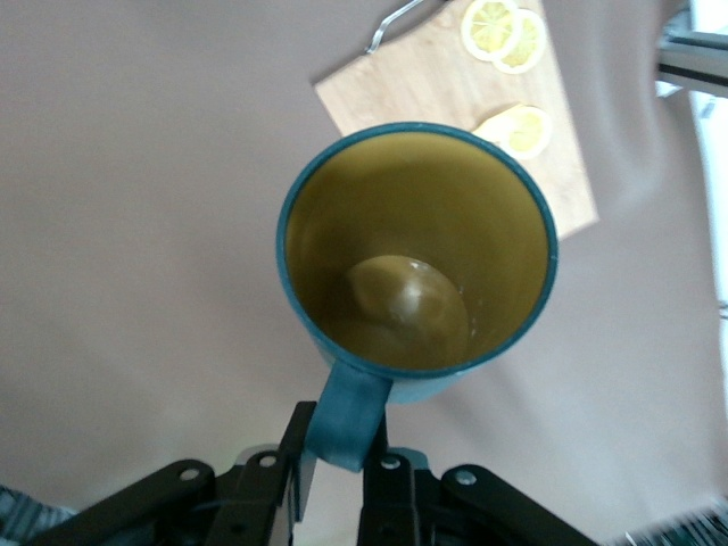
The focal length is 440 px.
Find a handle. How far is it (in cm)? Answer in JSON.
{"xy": [349, 410], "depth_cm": 12.1}
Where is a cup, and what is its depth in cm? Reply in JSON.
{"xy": [415, 239], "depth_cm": 18.0}
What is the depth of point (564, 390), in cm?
81.6
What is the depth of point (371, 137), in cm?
13.0
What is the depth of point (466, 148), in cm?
12.7
